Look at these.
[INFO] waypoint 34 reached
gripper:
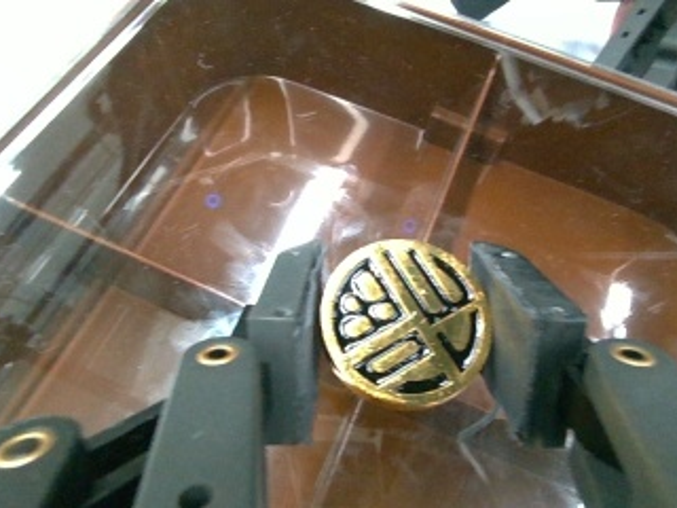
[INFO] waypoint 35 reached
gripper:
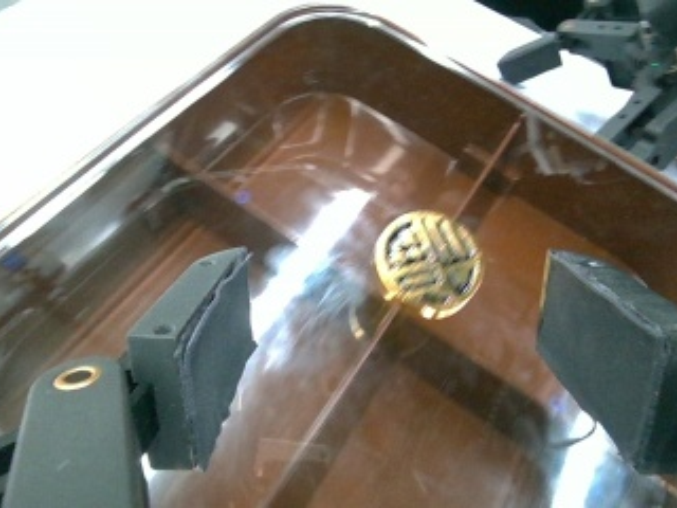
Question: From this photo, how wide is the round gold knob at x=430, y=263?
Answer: 0.032 m

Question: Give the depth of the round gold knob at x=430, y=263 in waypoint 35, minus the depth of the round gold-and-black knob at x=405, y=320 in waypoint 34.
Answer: 0.050 m

